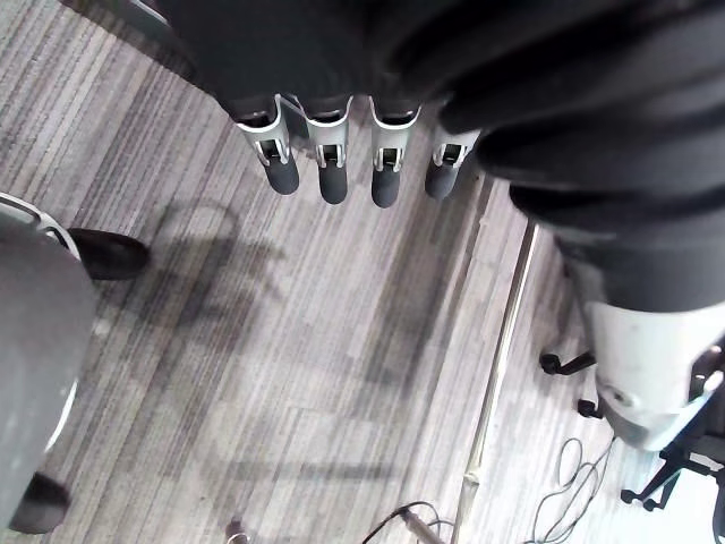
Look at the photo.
depth reading for the spot at <338, 39> ... 6.7 cm
further back: the spot at <383, 93> or the spot at <593, 516> ... the spot at <593, 516>
the spot at <378, 307> or the spot at <103, 27> farther away ... the spot at <378, 307>
the spot at <454, 391> depth ... 86.1 cm
d(the spot at <454, 391>, the spot at <383, 93>) ... 86.6 cm
the spot at <282, 32> depth ... 6.7 cm
